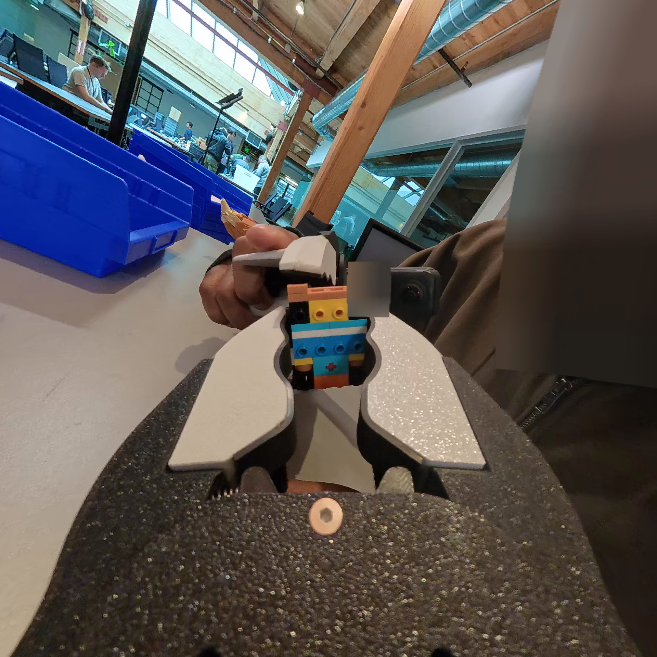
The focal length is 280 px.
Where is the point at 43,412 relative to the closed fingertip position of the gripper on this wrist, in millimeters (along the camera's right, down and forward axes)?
(-154, 55, 6)

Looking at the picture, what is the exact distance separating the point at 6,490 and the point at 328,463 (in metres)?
0.18

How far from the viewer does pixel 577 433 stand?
215 mm

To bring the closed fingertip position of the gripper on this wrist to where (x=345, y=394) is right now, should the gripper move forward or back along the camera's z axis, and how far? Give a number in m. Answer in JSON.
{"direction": "forward", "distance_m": 0.199}

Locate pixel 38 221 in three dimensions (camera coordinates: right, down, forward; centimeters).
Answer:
(-26.0, -9.6, 24.7)

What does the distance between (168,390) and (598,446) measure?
0.32 meters

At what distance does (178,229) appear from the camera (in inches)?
15.46

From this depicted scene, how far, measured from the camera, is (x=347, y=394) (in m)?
0.35

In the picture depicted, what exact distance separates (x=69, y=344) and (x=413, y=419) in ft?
0.79

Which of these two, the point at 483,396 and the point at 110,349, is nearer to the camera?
the point at 483,396

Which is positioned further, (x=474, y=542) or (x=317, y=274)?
(x=317, y=274)

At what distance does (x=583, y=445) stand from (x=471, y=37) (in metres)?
4.30

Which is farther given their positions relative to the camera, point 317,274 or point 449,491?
point 317,274

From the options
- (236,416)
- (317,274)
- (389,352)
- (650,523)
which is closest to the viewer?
(236,416)

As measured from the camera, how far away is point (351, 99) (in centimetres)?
381.9

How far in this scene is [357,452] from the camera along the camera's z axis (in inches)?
10.17

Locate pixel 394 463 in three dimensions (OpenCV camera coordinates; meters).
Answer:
(0.016, 0.033, 0.068)

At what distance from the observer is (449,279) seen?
396mm

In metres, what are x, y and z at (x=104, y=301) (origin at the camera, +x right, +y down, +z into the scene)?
(-0.206, -0.025, 0.254)

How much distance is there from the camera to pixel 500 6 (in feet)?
5.53

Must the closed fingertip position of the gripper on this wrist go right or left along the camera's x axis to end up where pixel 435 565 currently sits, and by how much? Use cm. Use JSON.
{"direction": "right", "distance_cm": 1.8}

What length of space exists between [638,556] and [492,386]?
139mm

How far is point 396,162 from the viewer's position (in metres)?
4.64

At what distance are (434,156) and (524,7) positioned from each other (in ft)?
4.81

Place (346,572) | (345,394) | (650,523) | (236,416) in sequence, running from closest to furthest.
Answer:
(346,572) → (236,416) → (650,523) → (345,394)

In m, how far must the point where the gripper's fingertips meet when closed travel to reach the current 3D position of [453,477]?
0.10

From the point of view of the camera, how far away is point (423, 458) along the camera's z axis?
6.3cm
